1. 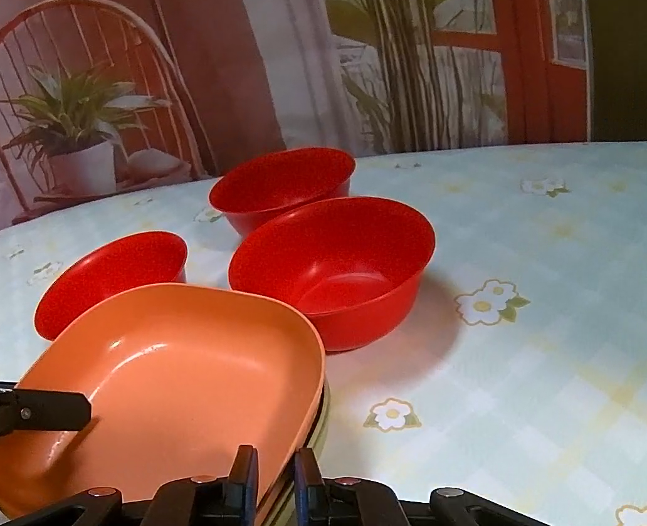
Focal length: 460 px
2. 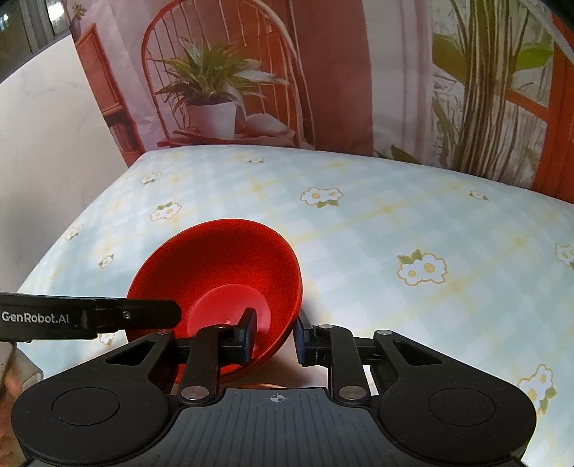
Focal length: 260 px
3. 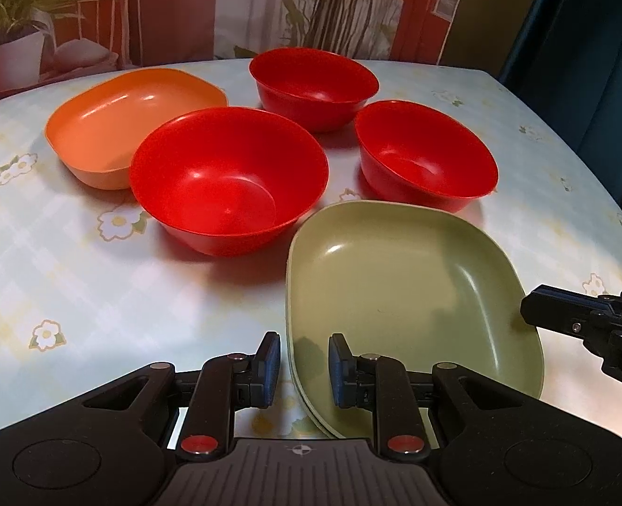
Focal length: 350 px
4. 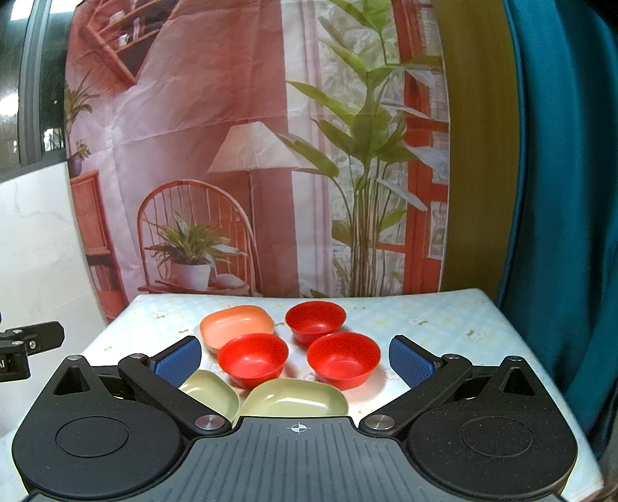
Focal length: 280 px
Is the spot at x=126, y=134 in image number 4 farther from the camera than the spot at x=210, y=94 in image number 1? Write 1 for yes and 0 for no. 1
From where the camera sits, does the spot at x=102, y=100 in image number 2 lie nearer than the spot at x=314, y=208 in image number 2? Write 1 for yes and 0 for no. 0
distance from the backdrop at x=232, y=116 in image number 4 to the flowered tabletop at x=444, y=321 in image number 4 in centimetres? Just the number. 69.7
